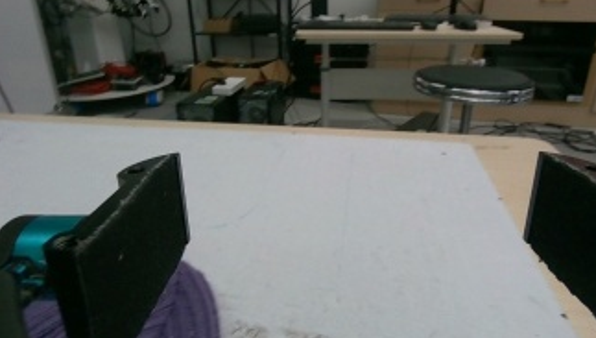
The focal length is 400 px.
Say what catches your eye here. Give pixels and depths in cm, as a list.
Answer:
- hat (157, 327): 20.3 cm

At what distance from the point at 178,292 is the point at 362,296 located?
10.2 centimetres

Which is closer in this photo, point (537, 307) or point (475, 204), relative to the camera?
point (537, 307)

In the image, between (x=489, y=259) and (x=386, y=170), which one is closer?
(x=489, y=259)

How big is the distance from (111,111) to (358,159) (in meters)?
2.780

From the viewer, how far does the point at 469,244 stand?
0.265 m

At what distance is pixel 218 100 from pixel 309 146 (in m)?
1.339

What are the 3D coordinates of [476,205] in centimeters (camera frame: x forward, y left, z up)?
(31.0, -14.1, -2.9)

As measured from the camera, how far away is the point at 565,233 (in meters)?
0.086

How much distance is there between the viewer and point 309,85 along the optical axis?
2.991 meters

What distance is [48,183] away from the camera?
1.185 feet

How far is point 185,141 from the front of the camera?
45.0 cm

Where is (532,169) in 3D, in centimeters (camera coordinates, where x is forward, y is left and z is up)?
(41.4, -24.9, 0.0)

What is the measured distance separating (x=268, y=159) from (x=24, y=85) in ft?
7.715

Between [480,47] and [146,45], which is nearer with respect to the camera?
[480,47]

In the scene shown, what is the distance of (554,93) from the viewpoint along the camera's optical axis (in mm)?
2330

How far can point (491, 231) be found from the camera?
277mm

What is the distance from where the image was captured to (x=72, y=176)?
0.375 meters
